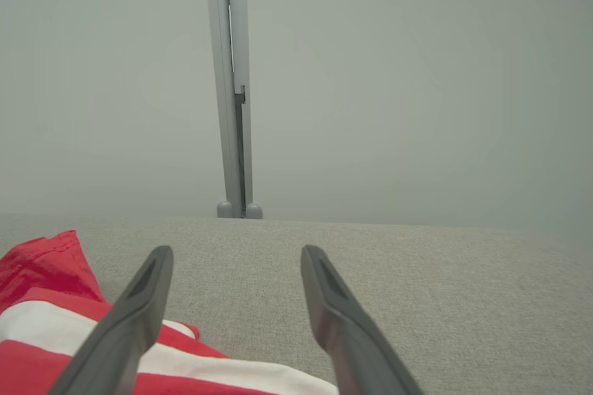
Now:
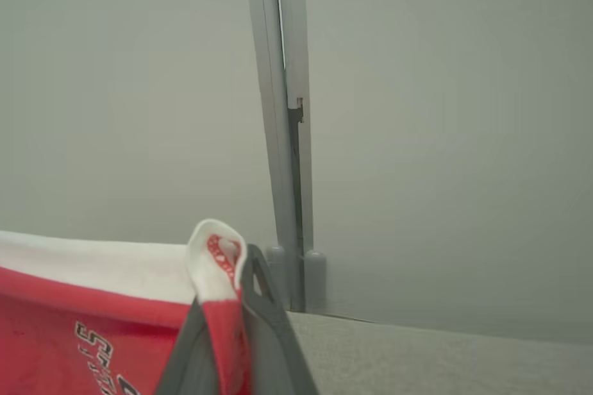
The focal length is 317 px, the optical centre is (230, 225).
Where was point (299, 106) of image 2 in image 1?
[242, 92]
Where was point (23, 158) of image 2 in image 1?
[4, 128]
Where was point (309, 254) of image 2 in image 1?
[249, 206]
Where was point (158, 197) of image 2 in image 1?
[130, 164]
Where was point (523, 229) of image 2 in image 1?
[387, 182]
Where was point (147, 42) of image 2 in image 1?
[130, 37]
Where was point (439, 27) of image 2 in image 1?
[329, 45]
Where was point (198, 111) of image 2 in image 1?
[168, 93]
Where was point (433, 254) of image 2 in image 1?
[334, 203]
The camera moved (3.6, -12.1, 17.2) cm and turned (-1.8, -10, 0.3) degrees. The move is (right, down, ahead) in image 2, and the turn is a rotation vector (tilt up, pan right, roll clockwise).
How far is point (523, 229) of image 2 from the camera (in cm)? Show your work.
Same point in image 1: (387, 182)
Lens distortion: too large to triangulate
Depth: about 43.7 cm
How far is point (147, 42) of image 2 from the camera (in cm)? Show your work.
Same point in image 1: (130, 37)
Lens distortion: small
With the camera's turn undone = (130, 37) rotated by (1.8, 10, -0.3) degrees = (186, 31)
Parallax in x = 186 - 147 = 39 px
Pixels from centre = 186 - 230 = -44 px
Depth = (focal length * move right - pixels from centre * move ahead) / parallax = (317 * 3.6 - (-44) * 17.2) / 39 = (1141.2 - (-756.8)) / 39 = 1898 / 39 = 48.7 cm
